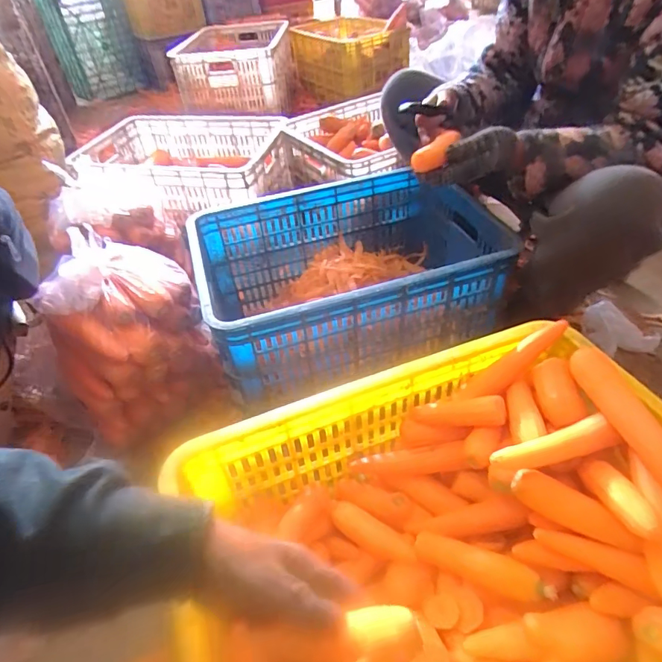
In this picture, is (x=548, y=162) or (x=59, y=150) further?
(x=59, y=150)

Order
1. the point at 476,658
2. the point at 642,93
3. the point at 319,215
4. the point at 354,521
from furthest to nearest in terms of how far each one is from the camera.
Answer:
the point at 319,215, the point at 642,93, the point at 354,521, the point at 476,658

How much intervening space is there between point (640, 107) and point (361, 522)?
2.344ft

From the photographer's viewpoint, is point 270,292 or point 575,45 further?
point 270,292

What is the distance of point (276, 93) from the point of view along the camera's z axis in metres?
2.02

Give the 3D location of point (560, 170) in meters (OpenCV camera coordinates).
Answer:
(0.347, -0.243, 0.687)

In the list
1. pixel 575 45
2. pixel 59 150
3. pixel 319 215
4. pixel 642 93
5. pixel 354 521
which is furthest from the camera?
pixel 59 150

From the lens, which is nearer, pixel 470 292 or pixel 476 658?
pixel 476 658

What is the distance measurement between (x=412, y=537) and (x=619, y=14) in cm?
79.8

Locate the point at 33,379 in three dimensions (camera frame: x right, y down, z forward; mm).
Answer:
(-560, 91, 857)

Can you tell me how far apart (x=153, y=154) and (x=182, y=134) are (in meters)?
0.15

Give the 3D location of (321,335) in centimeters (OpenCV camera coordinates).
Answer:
(-1.5, 0.8, 73.3)

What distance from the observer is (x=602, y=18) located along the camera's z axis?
0.70 meters

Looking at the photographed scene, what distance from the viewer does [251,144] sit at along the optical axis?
59.42 inches

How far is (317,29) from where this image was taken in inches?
98.28

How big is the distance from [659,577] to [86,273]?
0.84 metres

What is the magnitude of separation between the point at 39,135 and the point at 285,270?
729mm

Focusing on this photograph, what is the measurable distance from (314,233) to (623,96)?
59.9 centimetres

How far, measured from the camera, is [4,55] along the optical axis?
1.14m

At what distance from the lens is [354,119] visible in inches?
54.88

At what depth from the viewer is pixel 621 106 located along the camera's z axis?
2.281 feet

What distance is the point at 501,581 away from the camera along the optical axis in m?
0.49

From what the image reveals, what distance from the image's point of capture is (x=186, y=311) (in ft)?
2.63
